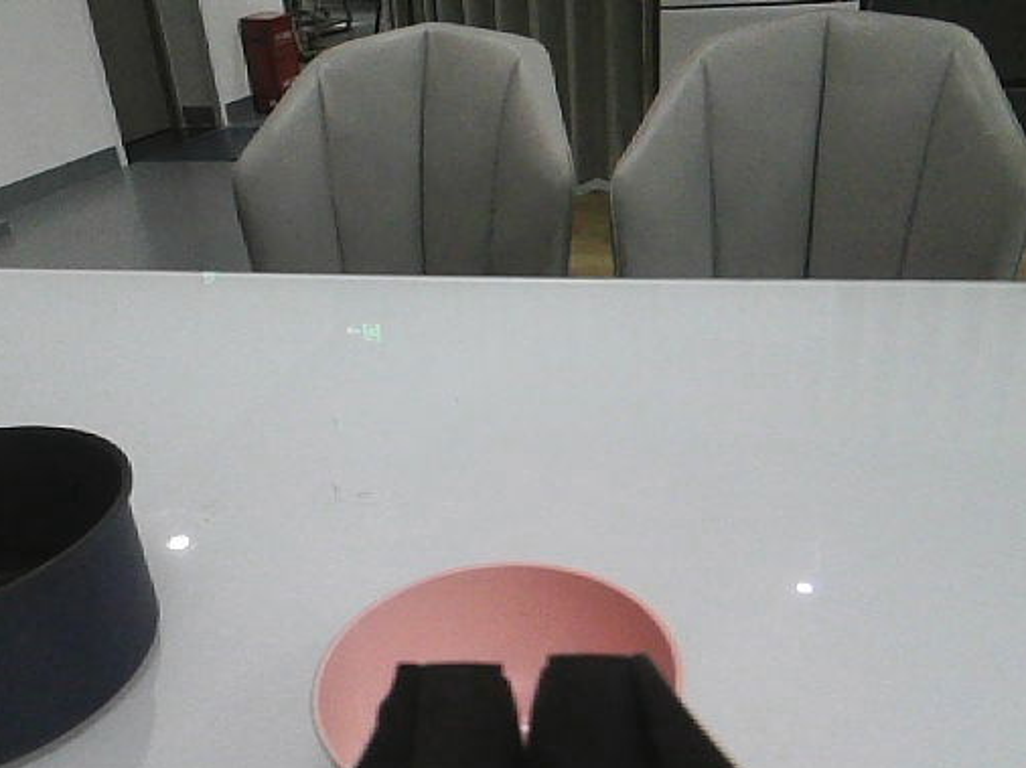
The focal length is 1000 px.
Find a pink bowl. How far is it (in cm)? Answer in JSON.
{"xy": [507, 619], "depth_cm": 42.8}
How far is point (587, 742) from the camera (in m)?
0.10
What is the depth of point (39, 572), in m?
0.40
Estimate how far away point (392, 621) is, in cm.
40.9
